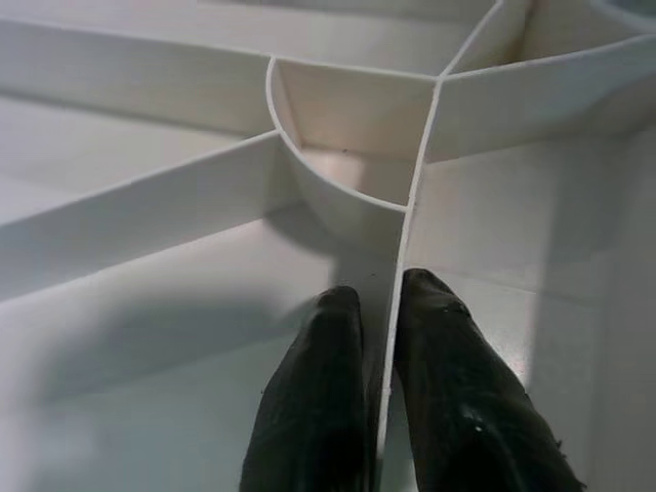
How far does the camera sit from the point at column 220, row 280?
12.0 centimeters

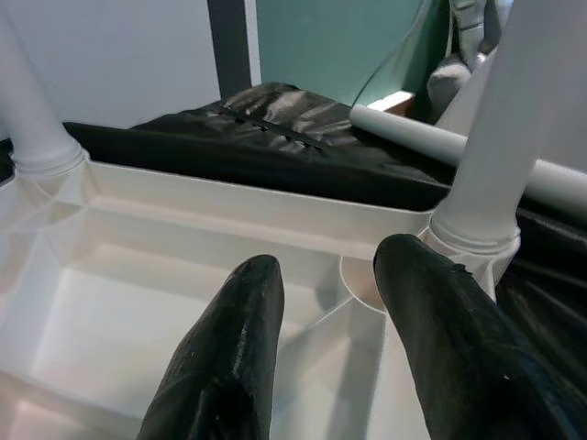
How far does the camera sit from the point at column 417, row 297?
7.5 centimeters

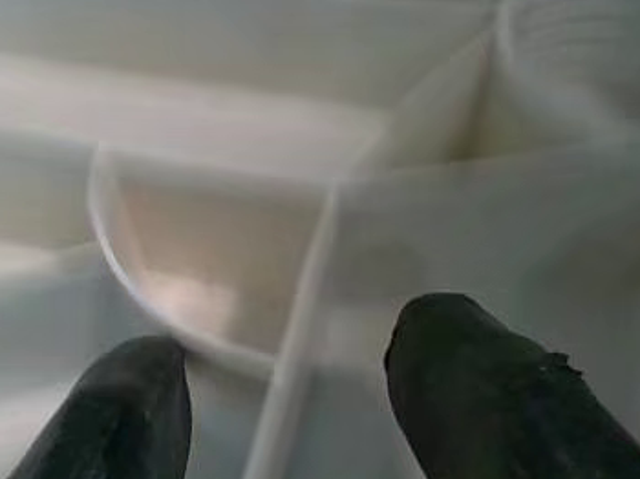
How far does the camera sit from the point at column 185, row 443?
8.9 centimeters

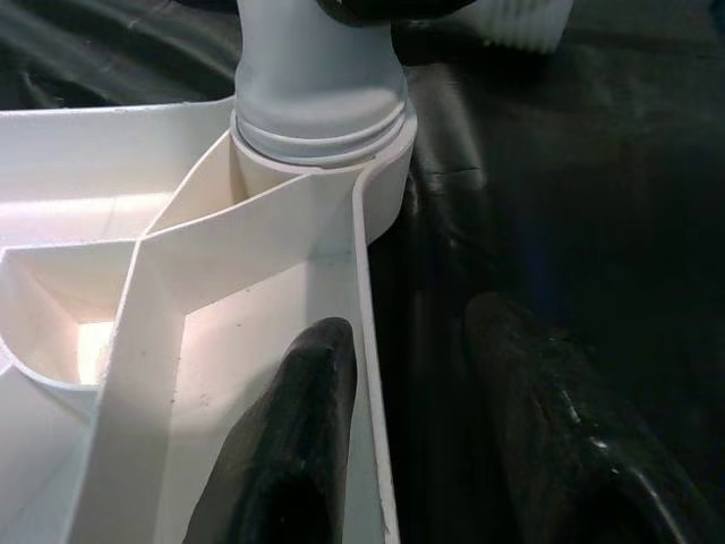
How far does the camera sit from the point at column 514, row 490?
7.2 centimeters

